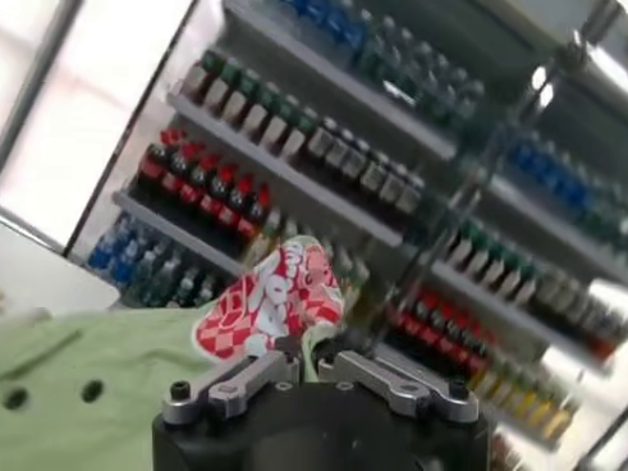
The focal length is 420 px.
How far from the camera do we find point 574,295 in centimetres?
158.9

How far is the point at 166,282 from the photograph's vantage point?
1369 millimetres

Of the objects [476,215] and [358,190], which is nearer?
[358,190]

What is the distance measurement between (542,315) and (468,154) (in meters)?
0.68

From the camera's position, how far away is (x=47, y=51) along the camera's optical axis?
5.838 feet

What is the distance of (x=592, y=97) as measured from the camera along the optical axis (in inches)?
62.33

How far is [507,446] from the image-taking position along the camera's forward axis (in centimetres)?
175.7

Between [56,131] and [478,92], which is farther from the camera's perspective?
[56,131]

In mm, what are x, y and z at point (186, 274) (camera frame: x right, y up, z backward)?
(-449, -137, -1446)

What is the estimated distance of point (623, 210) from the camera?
1.60m

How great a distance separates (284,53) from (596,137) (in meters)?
1.22

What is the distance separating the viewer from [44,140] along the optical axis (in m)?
1.92

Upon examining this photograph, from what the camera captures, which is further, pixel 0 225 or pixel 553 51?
pixel 553 51

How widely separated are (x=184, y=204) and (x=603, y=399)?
239.3 cm

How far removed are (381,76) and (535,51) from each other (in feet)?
1.58

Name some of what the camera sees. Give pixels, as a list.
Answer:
- shirt [64,385]

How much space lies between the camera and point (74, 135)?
1.93m

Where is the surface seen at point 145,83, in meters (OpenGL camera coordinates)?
(-0.780, 0.698, -1.893)
